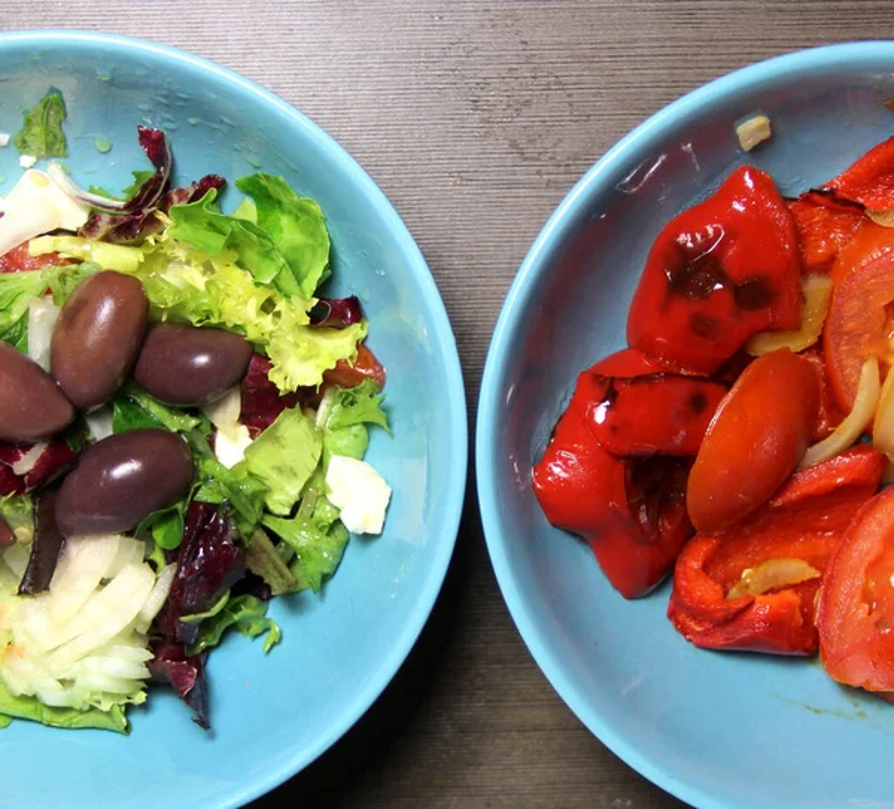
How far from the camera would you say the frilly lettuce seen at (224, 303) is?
I'd say 288 millimetres.
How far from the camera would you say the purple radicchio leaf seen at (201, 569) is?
I'd say 281 millimetres.
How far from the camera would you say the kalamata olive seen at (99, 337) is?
I'd say 269 millimetres.
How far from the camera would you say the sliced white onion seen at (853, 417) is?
I'd say 280 millimetres.
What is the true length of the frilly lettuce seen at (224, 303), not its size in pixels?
Roughly 75 millimetres.
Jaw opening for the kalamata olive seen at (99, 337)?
Around 18 millimetres across.
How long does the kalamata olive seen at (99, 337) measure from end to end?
Around 29 millimetres long.
